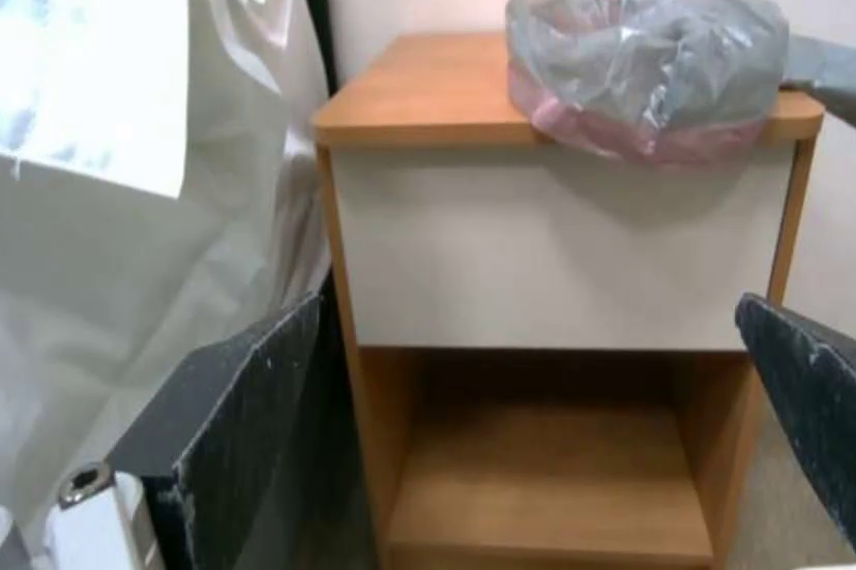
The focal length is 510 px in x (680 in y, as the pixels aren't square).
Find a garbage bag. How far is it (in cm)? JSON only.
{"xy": [637, 72], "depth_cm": 31.1}
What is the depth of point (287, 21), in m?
0.47
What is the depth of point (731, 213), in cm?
39.2
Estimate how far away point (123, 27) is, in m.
0.14
